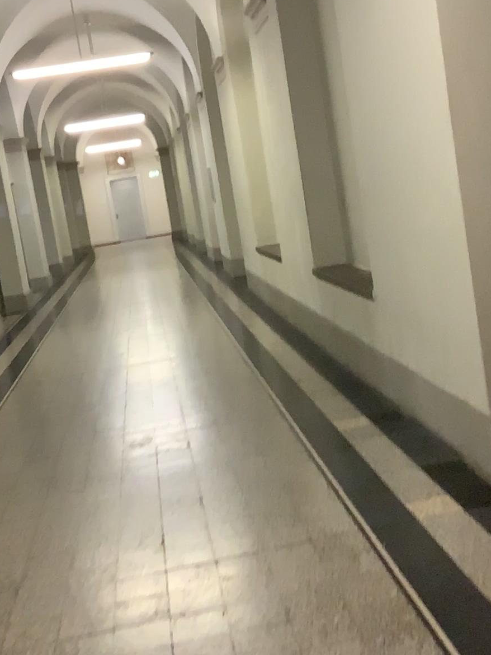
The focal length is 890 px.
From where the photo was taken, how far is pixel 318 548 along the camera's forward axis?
3.61 m

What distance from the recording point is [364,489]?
13.5 ft

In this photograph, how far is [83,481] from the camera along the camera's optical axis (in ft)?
16.0

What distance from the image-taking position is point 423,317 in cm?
451

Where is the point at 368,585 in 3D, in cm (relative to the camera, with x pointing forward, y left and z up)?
(322, -43, -91)

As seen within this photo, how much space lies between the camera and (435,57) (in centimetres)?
373

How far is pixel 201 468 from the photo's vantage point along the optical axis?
4794 mm

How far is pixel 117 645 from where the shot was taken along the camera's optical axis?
10.1ft

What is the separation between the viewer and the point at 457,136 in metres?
3.78

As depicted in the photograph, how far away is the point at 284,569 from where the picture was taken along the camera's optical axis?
346 centimetres

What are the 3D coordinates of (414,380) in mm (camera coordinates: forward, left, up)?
(4835, -908, -281)
